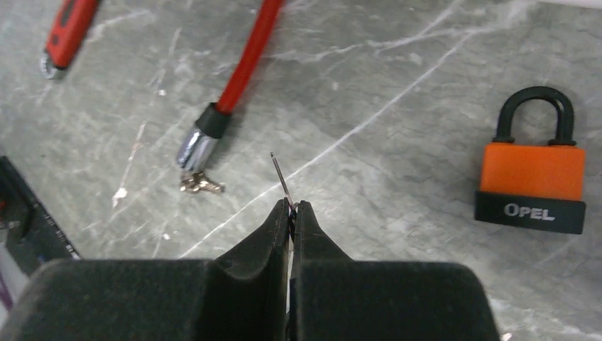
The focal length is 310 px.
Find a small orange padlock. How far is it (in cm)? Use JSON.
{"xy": [532, 174], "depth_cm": 15.1}
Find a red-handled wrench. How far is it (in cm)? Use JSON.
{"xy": [61, 35], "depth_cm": 34.0}
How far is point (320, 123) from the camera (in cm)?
22.3
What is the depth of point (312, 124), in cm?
22.6
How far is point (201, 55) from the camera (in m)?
0.268
